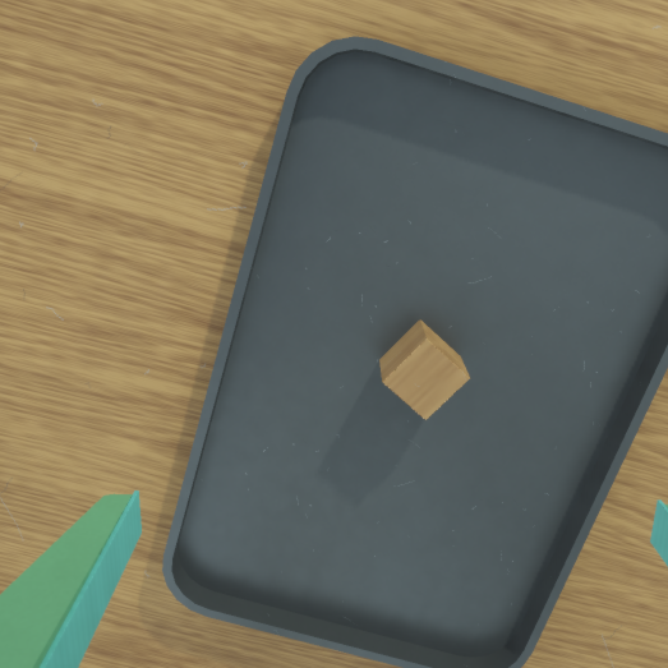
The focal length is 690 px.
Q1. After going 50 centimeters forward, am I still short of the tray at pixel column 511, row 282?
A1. no

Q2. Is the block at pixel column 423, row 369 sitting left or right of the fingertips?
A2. right

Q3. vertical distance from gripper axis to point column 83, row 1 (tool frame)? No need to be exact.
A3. 10 centimeters up

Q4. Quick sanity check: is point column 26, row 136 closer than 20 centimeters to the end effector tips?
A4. no

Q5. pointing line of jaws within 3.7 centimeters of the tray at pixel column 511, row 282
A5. no

